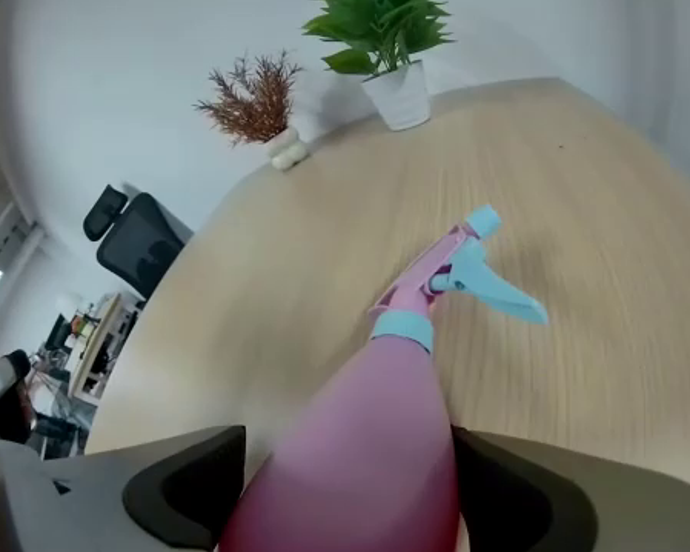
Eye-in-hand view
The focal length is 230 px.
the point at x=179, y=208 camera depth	123 centimeters.
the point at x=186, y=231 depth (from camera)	136 centimeters.
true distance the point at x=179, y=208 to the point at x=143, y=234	29 centimeters.
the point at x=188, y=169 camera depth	103 centimeters.
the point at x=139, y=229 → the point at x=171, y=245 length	23 centimeters.
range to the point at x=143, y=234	119 centimeters.
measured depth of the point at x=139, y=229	117 centimeters.
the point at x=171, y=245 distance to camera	129 centimeters.
